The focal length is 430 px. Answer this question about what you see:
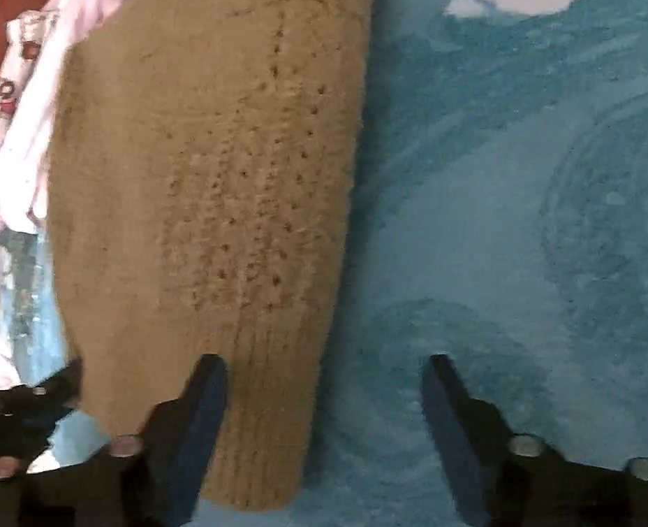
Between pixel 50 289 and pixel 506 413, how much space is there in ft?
1.32

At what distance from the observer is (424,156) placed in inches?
5.93

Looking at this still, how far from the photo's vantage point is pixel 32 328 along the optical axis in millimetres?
378

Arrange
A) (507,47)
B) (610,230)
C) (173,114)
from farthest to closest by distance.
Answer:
(173,114)
(507,47)
(610,230)

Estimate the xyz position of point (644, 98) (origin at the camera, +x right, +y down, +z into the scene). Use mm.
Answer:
(105, -53, 102)

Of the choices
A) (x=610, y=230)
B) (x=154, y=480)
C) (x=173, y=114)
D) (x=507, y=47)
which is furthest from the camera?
(x=173, y=114)

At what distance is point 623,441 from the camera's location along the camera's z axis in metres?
0.09

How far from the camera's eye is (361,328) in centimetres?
15.6

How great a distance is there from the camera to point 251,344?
0.452ft

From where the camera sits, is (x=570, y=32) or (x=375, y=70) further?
(x=375, y=70)

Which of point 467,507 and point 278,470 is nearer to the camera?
point 467,507

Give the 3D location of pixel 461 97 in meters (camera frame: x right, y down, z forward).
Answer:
(0.052, -0.061, 0.144)

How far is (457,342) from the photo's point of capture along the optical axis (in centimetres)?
13.3

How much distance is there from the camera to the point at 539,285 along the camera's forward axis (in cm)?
11.9

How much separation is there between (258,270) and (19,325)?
44.4 cm

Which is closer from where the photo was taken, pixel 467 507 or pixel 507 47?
pixel 467 507

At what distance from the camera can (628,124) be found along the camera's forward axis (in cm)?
10.5

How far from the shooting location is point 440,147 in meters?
0.15

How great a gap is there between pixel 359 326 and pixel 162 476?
0.322 ft

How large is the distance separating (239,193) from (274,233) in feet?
0.06

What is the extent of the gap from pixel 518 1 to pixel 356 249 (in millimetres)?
121

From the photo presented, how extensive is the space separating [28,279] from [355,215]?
1.386ft

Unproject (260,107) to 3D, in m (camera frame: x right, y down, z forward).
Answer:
(-0.022, -0.053, 0.137)
